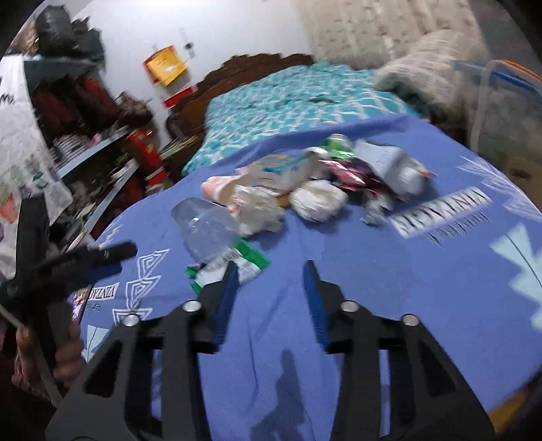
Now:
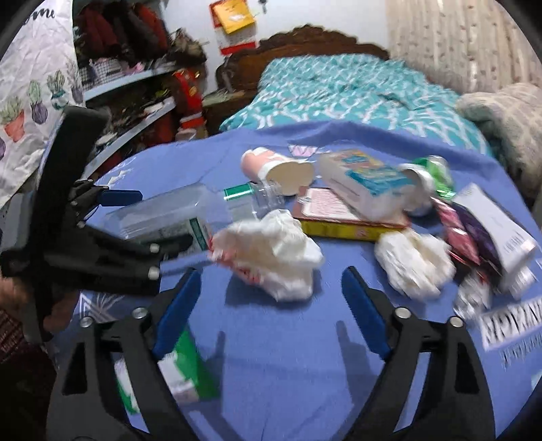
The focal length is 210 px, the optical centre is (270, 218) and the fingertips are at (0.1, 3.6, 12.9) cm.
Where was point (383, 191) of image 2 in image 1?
[283, 170]
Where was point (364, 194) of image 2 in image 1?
[274, 177]
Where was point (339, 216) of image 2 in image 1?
[266, 195]
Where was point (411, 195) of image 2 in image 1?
[309, 166]
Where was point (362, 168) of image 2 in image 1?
[274, 162]
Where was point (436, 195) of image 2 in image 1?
[327, 159]
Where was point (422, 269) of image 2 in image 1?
[315, 199]
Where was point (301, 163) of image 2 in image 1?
[242, 176]
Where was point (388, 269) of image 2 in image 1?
[297, 210]
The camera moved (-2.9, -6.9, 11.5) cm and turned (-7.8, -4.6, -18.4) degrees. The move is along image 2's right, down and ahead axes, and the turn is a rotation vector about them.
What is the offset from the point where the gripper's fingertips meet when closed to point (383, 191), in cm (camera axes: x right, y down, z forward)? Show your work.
In image 1: (283, 170)
Lens distortion: too large to triangulate
Estimated depth ≈ 15.7 cm
Right of the camera ≈ 9.5 cm
Down from the camera ≈ -2.3 cm
Offset = (right, down, depth) − fingertips = (9.5, -2.3, 15.7) − (0.1, 3.6, 12.9) = (9.4, -5.9, 2.8) cm
Between the fingers? no
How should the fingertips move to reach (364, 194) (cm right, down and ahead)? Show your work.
In image 1: (274, 177)
Lens distortion: too large to triangulate
Estimated depth ≈ 16.8 cm
Right of the camera ≈ 8.1 cm
Down from the camera ≈ -2.1 cm
Offset = (right, down, depth) − fingertips = (8.1, -2.1, 16.8) − (0.1, 3.6, 12.9) = (8.0, -5.7, 3.9) cm
Between the fingers? no
